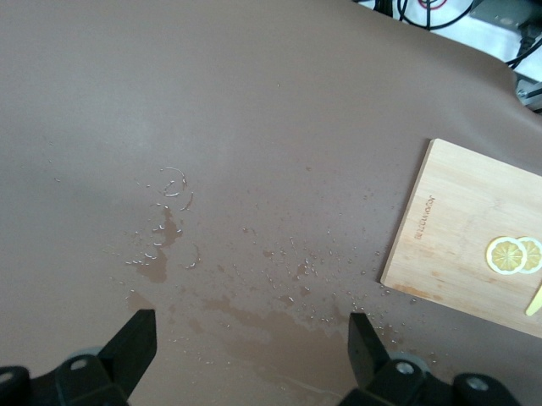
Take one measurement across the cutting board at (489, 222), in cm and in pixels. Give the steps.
True size ≈ 23.9 cm
Edges: (460, 310), (509, 164)
Apparent size = √((509 - 460)² + (310 - 164)²) = 154 px
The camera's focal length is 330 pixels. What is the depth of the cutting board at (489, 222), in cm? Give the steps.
Distance = focal length · true size / apparent size = 330 · 23.9 / 154 = 51.2 cm
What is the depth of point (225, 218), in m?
0.506
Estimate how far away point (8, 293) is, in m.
0.499
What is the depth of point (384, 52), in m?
0.504
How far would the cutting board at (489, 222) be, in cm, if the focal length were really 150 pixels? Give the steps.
Distance = focal length · true size / apparent size = 150 · 23.9 / 154 = 23.3 cm
